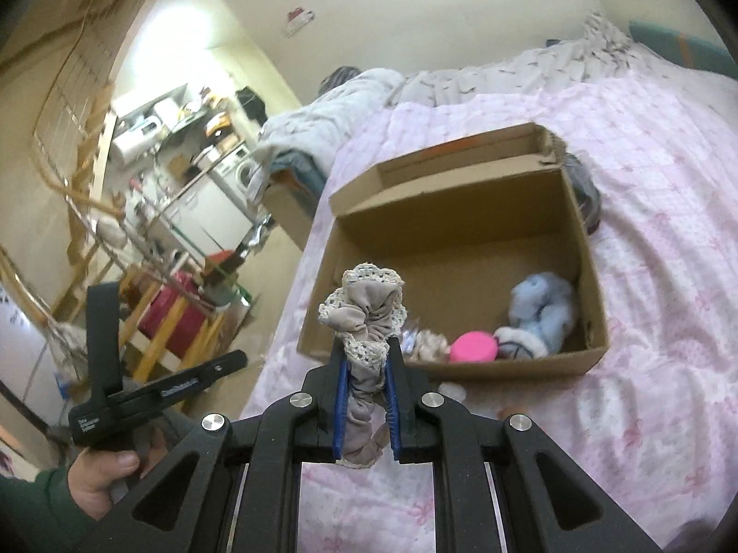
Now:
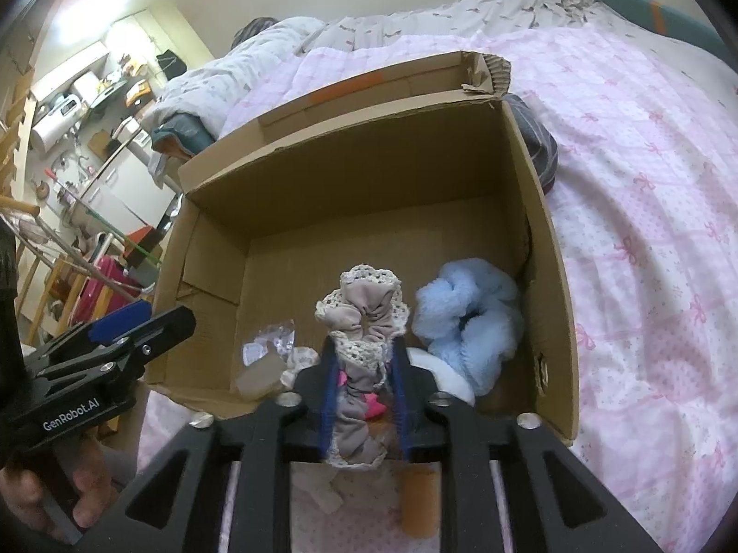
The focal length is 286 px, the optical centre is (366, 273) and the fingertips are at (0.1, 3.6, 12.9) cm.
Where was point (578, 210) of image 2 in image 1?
[615, 241]
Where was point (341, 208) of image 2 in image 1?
[451, 240]
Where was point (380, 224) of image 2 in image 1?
[478, 253]
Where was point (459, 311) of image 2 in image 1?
[538, 301]
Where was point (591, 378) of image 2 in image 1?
[625, 351]
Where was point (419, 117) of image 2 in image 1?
[508, 180]
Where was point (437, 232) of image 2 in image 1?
[521, 257]
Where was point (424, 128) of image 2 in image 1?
[509, 187]
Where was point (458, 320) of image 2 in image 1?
[537, 307]
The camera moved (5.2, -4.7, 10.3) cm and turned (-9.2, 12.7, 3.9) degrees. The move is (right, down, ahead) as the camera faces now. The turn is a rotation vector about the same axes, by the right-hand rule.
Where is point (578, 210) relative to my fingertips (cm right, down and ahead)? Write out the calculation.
In image 1: (615, 241)
Lens distortion: too large to triangulate
Estimated depth ≈ 20.5 cm
Right of the camera ≈ 19.6 cm
Down from the camera ≈ -5.9 cm
Offset = (right, down, depth) − fingertips = (19.6, -5.9, 20.5) − (0.1, 3.6, 12.9) = (19.5, -9.5, 7.6) cm
Between the fingers? no
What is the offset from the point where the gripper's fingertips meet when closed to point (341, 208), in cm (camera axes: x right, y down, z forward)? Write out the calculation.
In image 1: (451, 240)
Lens distortion: too large to triangulate
Estimated depth ≈ 25.5 cm
Right of the camera ≈ -2.3 cm
Down from the camera ≈ -6.0 cm
Offset = (right, down, depth) − fingertips = (-2.3, -6.0, 25.5) − (0.1, 3.6, 12.9) = (-2.4, -9.6, 12.6) cm
Between the fingers? no
